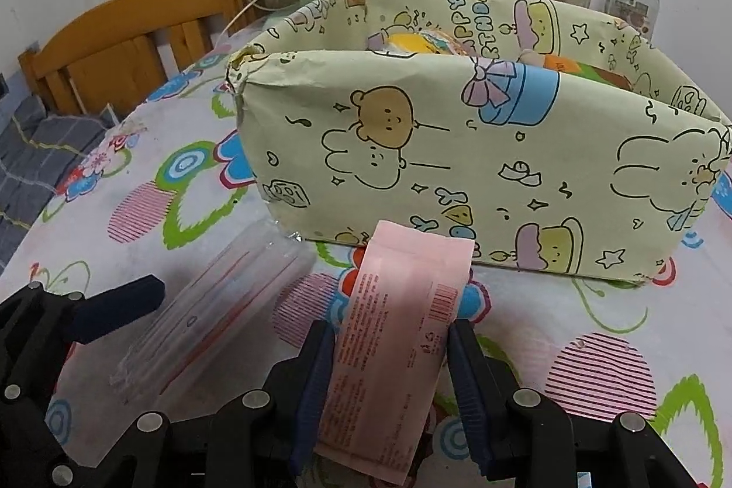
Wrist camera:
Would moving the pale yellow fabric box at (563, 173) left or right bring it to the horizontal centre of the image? Left.
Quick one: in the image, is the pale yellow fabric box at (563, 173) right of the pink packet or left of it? Right.
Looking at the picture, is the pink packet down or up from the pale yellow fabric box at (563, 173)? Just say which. Down.
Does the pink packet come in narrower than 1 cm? No.
